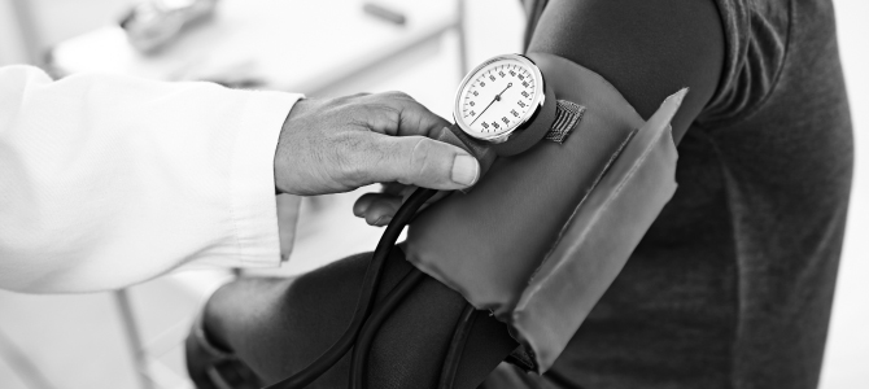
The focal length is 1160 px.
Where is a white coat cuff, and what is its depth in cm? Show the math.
Location: (258, 178)
Endpoints: (252, 266), (263, 92)
Size in pixels = √((263 - 252)² + (266 - 92)²) = 174 px
Actual size ≈ 11.8 cm
Depth = focal length × actual size / size in pixels = 1160 × 11.8 / 174 = 78.7 cm
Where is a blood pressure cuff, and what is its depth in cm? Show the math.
Location: (553, 214)
Endpoints: (475, 305), (682, 92)
Size in pixels = √((682 - 475)² + (305 - 92)²) = 297 px
Actual size ≈ 18.3 cm
Depth = focal length × actual size / size in pixels = 1160 × 18.3 / 297 = 71.5 cm
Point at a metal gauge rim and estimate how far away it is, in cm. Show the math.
Location: (525, 117)
Endpoints: (458, 125), (541, 73)
Size in pixels = √((541 - 458)² + (125 - 73)²) = 98 px
Actual size ≈ 5.9 cm
Depth = focal length × actual size / size in pixels = 1160 × 5.9 / 98 = 69.8 cm
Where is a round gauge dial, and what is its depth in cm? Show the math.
Location: (498, 97)
Endpoints: (462, 129), (535, 65)
Size in pixels = √((535 - 462)² + (129 - 65)²) = 97 px
Actual size ≈ 6.1 cm
Depth = focal length × actual size / size in pixels = 1160 × 6.1 / 97 = 72.9 cm
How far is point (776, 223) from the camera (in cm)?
88.1
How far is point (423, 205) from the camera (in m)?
0.739
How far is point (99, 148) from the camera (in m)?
0.789
